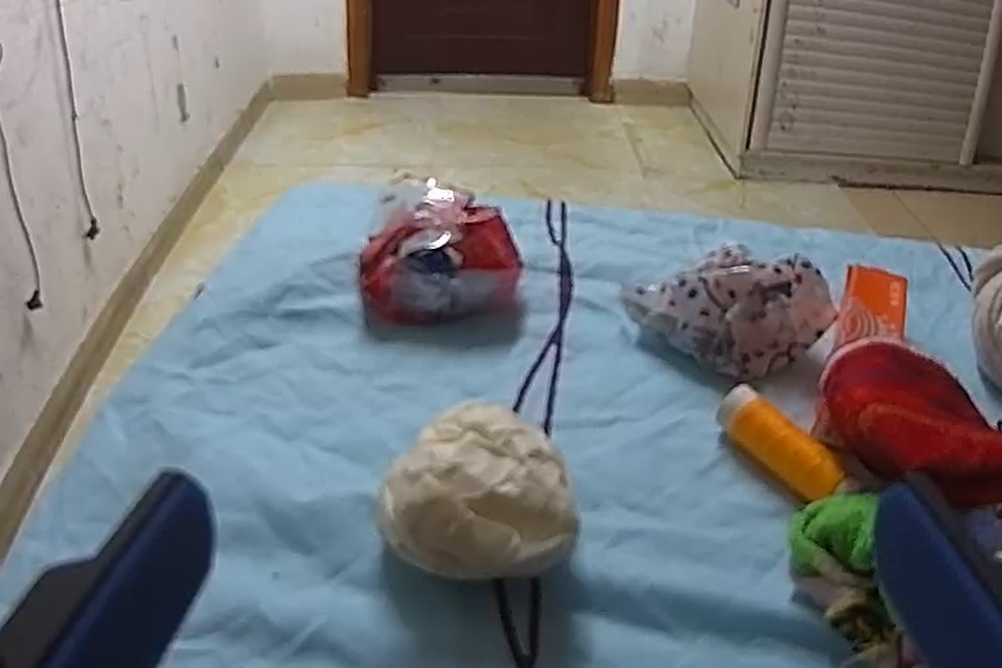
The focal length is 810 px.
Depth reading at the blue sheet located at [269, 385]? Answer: Roughly 10.6 inches from the viewpoint.
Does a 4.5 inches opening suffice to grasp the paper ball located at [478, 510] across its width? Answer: yes
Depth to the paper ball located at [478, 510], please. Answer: Maybe 7.3 inches.
